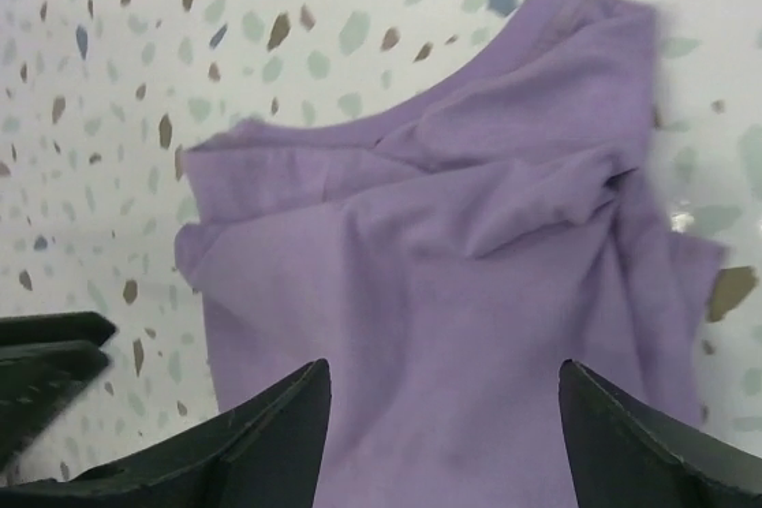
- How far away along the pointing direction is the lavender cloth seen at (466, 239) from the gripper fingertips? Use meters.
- 0.074 meters
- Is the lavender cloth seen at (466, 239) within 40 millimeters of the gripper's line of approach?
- Yes
